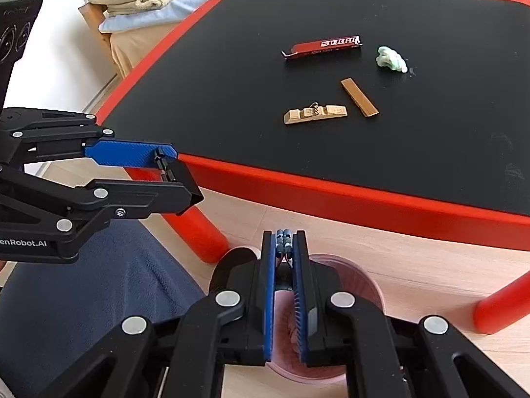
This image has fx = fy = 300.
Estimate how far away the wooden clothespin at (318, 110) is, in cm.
28.1
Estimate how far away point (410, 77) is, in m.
0.289
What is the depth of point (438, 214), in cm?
19.8
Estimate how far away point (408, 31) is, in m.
0.344
